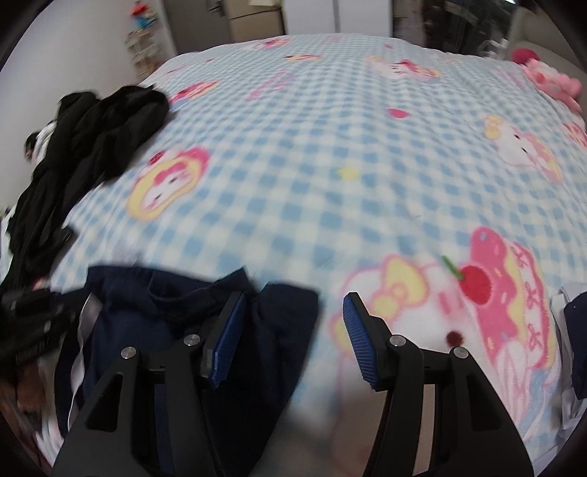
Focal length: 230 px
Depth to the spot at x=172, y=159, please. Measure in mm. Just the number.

242

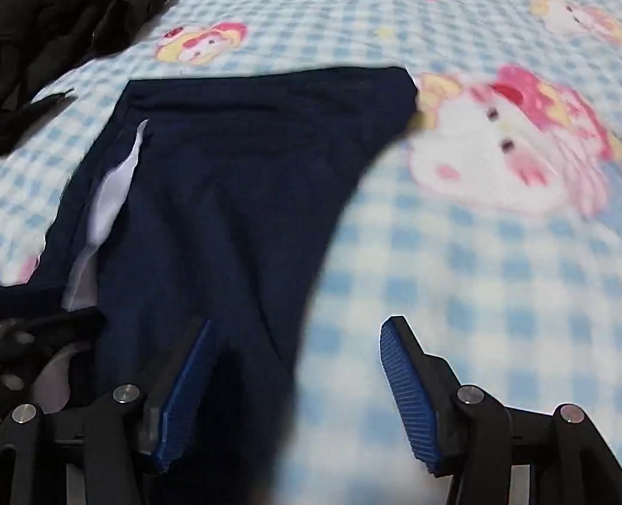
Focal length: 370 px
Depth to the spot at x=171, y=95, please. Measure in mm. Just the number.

249

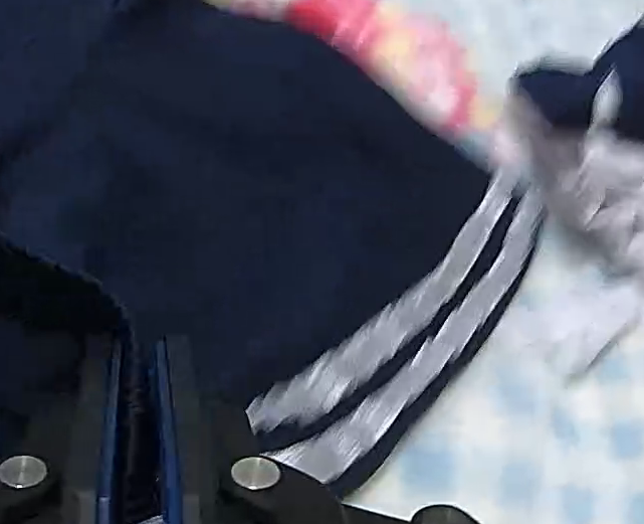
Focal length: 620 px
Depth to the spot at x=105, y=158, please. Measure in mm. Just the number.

173

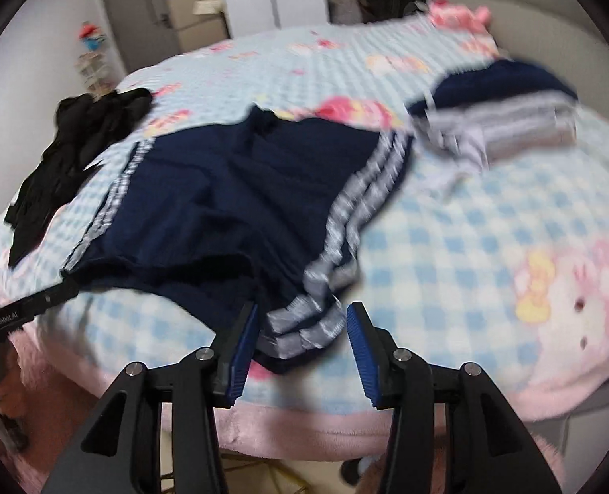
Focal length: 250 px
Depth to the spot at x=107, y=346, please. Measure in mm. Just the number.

140

